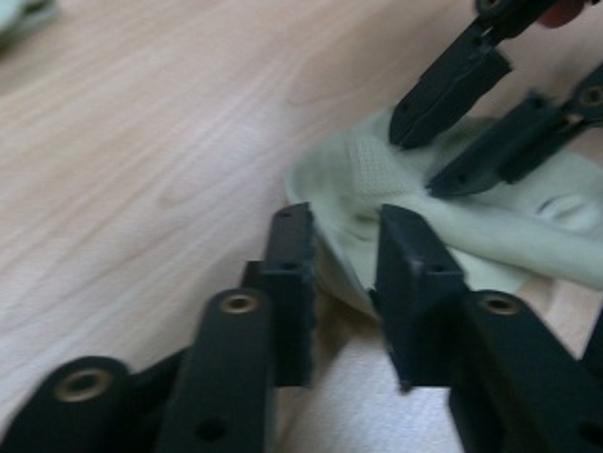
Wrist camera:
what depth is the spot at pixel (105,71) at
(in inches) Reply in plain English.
Roughly 5.6 inches from the viewpoint.

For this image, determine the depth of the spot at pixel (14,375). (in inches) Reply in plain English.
3.8 inches or so.

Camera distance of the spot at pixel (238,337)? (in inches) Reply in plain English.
About 2.4 inches from the camera.

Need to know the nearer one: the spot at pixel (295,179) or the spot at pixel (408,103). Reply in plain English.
The spot at pixel (295,179), I think.

